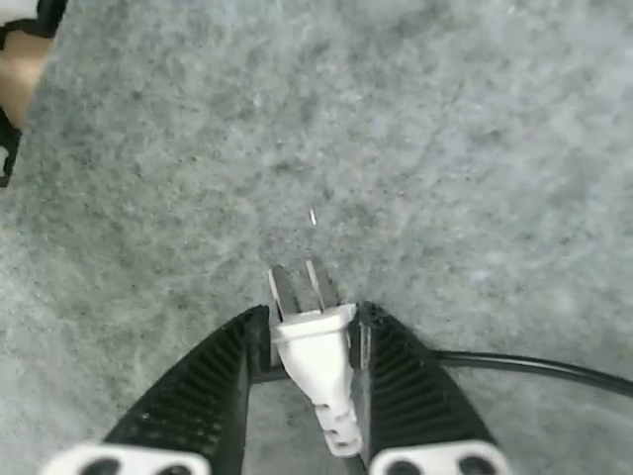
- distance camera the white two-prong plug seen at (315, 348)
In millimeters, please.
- About 120 millimeters.
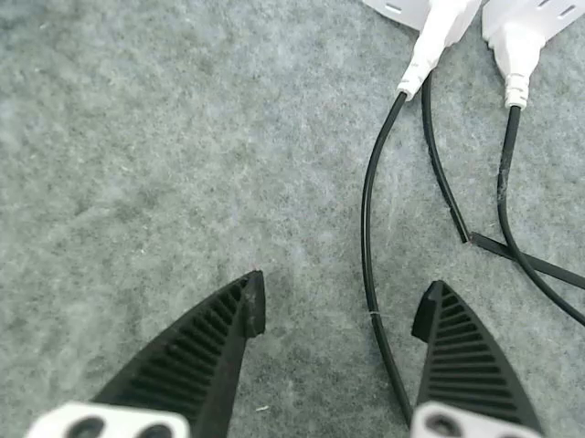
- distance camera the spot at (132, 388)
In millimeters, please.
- About 83 millimeters.
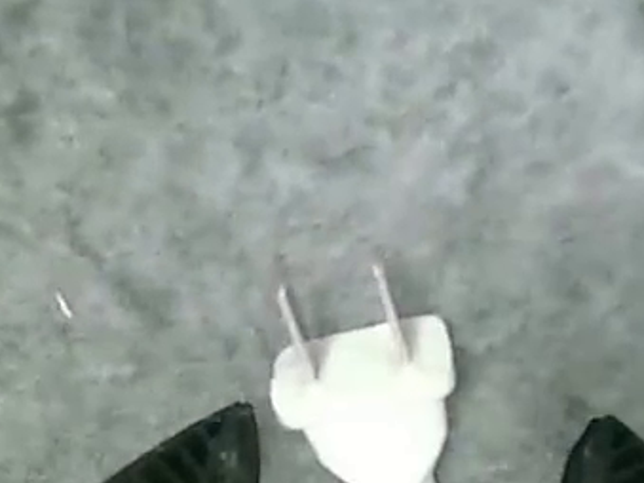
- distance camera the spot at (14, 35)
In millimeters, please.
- About 116 millimeters.
